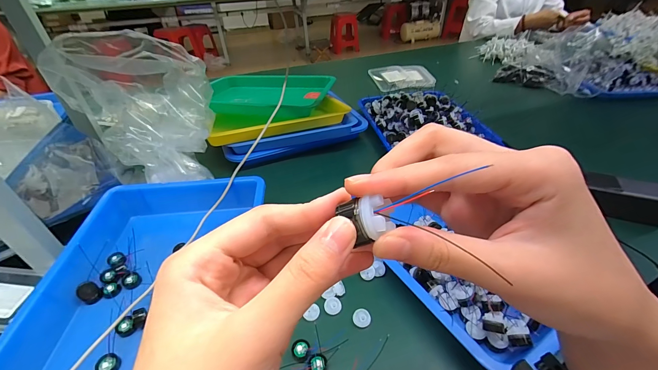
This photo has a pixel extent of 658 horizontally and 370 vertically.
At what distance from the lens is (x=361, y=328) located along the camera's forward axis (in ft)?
1.167

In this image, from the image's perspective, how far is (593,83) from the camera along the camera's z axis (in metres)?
0.789

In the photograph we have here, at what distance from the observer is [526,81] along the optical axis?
0.916 metres

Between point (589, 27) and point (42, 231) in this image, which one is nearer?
point (42, 231)

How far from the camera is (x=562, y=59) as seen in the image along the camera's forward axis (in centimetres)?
91.4

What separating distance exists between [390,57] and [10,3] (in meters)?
1.201

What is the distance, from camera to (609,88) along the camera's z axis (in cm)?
79.9

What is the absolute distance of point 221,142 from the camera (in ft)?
1.972

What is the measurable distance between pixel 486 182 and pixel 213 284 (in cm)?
11.7

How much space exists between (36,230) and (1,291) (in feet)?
0.253

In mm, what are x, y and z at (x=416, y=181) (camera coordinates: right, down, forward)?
(35, -1, 121)

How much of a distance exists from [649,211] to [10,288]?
2.958 ft

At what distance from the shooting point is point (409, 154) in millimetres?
143

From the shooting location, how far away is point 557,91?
85.9 cm

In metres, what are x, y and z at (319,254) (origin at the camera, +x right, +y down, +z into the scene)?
(-0.004, 0.026, 0.113)

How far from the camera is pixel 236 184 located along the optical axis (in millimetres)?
471

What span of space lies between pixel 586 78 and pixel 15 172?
3.962ft

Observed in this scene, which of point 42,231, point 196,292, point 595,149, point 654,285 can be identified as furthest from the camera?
point 595,149

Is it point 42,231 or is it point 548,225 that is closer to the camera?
point 548,225

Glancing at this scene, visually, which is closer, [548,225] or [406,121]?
[548,225]

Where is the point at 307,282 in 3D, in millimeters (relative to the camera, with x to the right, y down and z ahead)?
(-8, 35, 107)

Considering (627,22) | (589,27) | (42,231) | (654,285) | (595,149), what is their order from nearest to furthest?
(654,285), (42,231), (589,27), (595,149), (627,22)
